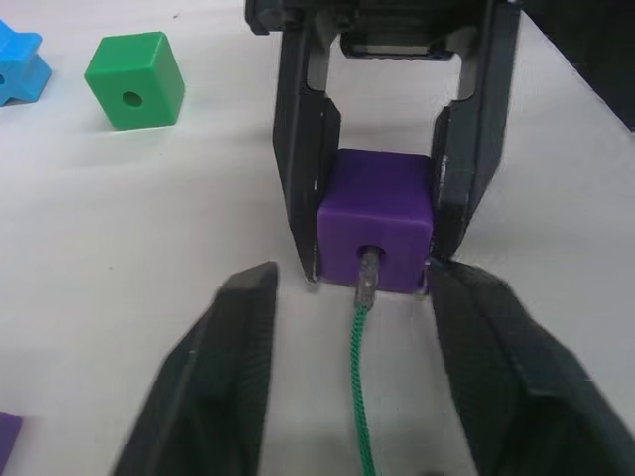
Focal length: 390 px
**Question:** How far into the scene is the spot at pixel <342, 33>, counting from the camera? No need to be exact. Don't use digits.
**Answer:** one hundred eighteen millimetres

**Question:** Report the point-to-point distance between the spot at pixel <620, 118> and the spot at pixel <292, 358>. No need to be exact. Don't use digits.
**Answer:** one hundred ninety millimetres

**Question:** Who is nearer to the camera, the spot at pixel <492, 311> or the spot at pixel <96, 156>?
**Answer:** the spot at pixel <492, 311>

**Question:** Is the spot at pixel <570, 188> nearer to the point the photo was taken from than the spot at pixel <440, 318>? (yes/no)
**Answer:** no

**Question:** What distance separates the spot at pixel <620, 118> from the camera? No need to be exact. Don't use digits.
**Answer:** one hundred eighty-two millimetres

**Question:** How far away from the viewer does the spot at pixel <292, 358> sit? No need to be exact. Don't use digits.
**Answer:** one hundred nine millimetres

